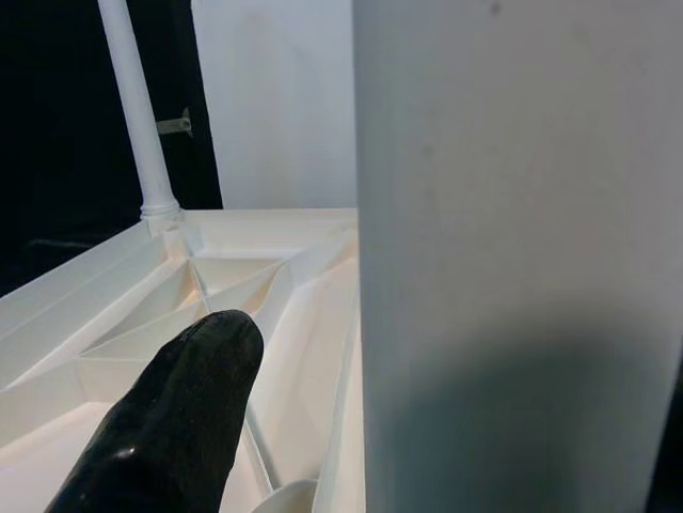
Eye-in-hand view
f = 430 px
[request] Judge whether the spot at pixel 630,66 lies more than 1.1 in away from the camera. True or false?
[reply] True.
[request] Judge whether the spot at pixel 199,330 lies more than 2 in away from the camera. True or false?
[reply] True.
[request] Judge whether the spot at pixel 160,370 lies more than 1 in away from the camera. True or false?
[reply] True.
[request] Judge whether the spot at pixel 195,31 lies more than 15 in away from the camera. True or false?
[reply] True.
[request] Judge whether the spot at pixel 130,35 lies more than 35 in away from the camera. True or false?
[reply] False.
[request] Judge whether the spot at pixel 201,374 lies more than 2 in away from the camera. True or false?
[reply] True.
